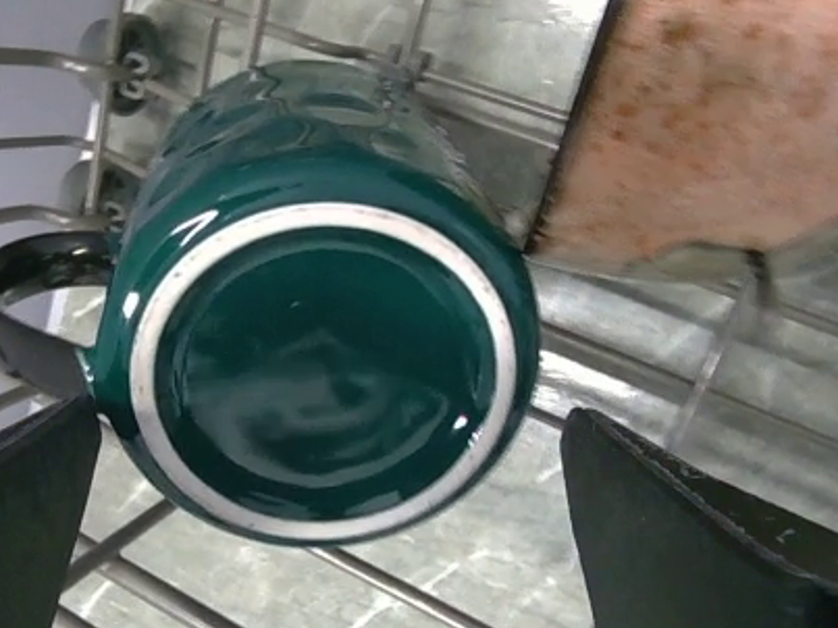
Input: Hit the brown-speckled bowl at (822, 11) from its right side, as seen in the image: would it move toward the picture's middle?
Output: yes
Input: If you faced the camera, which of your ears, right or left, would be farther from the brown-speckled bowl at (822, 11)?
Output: right
